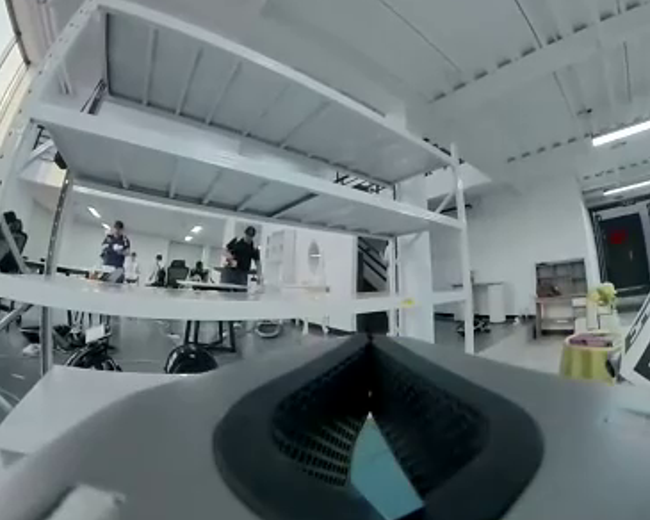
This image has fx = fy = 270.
<question>Which has more distance from the camera: point (x=611, y=212) or point (x=533, y=146)?
(a) point (x=533, y=146) (b) point (x=611, y=212)</question>
<answer>b</answer>
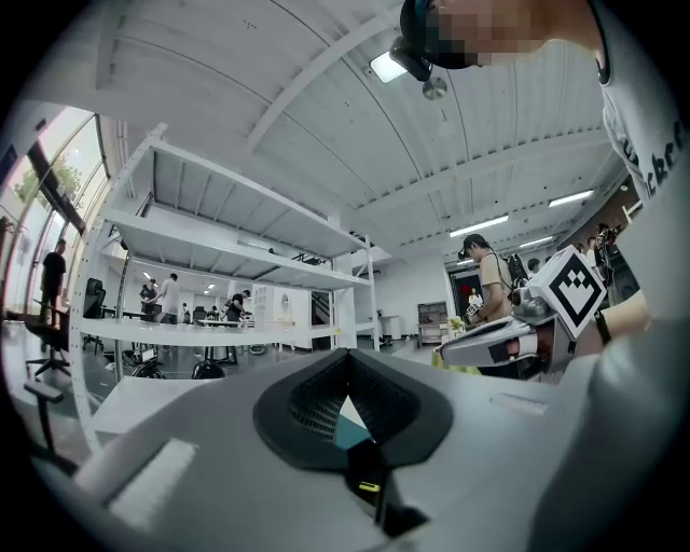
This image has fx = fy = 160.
<question>Which has more distance from the camera: point (x=482, y=212) or point (x=275, y=267)?
(a) point (x=275, y=267) (b) point (x=482, y=212)</question>
<answer>b</answer>
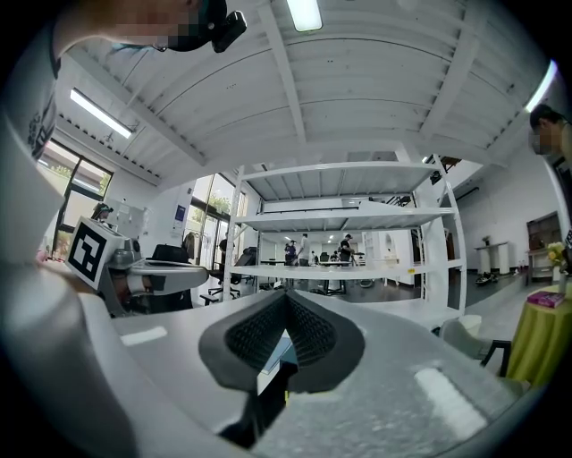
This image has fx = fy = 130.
<question>Which has more distance from the camera: point (x=237, y=197) or point (x=218, y=112)?
(a) point (x=237, y=197) (b) point (x=218, y=112)</question>
<answer>b</answer>
